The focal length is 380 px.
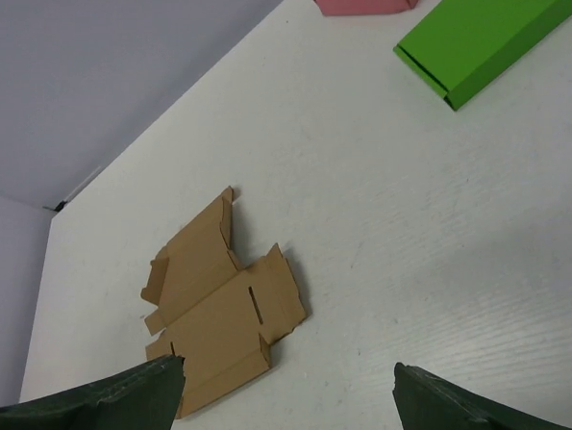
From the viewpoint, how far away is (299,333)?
1.058 ft

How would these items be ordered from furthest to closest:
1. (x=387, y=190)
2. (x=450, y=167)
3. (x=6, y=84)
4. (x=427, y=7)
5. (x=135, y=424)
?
(x=6, y=84) > (x=427, y=7) > (x=387, y=190) > (x=450, y=167) > (x=135, y=424)

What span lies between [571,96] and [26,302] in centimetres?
94.4

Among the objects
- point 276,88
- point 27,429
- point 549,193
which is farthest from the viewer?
point 276,88

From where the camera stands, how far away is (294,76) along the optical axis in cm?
42.7

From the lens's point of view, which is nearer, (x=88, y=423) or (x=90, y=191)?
(x=88, y=423)

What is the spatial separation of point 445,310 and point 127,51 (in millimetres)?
588

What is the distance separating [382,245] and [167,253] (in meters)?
0.279

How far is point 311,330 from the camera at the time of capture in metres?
0.315

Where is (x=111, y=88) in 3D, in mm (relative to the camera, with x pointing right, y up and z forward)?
(-301, 218, 648)

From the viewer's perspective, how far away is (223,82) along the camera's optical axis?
525 mm

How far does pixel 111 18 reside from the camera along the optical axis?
0.542m

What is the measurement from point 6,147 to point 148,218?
1.343ft

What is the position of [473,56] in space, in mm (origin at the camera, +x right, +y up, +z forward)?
(134, 113, 267)

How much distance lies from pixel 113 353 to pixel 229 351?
0.785 ft

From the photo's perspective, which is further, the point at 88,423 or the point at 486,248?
the point at 486,248

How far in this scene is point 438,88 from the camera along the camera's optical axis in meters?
0.283

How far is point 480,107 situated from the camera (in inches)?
10.83

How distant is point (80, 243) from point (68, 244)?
5.9 centimetres

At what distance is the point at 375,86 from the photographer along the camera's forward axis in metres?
0.345

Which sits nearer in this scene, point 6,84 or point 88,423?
point 88,423

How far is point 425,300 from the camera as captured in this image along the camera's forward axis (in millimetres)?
261

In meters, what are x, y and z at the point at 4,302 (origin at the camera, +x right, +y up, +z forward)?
(-0.567, -0.176, 0.756)
